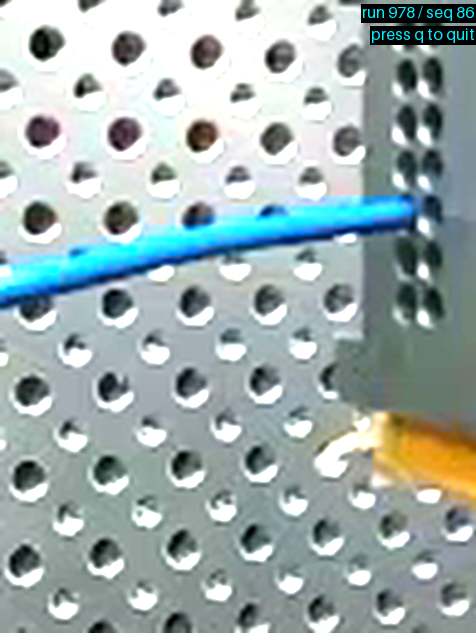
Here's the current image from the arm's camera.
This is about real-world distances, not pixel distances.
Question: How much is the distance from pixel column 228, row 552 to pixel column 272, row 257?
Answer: 2.9 inches

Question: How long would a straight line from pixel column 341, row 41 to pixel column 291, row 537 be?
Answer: 4.9 inches

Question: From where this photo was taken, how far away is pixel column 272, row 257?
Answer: 14.3 inches

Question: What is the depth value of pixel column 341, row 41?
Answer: 14.3 inches

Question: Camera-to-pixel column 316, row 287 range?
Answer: 14.6 inches

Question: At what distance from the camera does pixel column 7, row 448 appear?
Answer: 13.5 inches

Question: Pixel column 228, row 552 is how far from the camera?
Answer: 14.6 inches

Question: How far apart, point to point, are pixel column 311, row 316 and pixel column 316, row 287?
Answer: 0.3 inches

